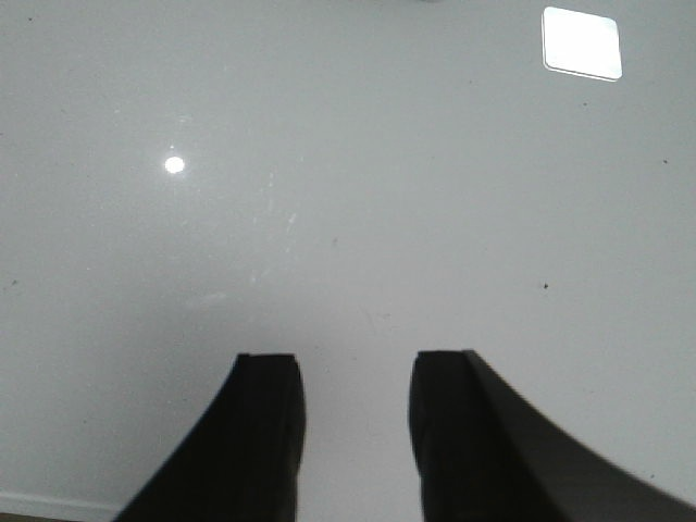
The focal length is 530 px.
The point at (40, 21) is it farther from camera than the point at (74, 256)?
Yep.
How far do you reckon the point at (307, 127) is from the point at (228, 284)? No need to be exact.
136 mm.
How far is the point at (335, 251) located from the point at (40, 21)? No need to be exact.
290 mm.
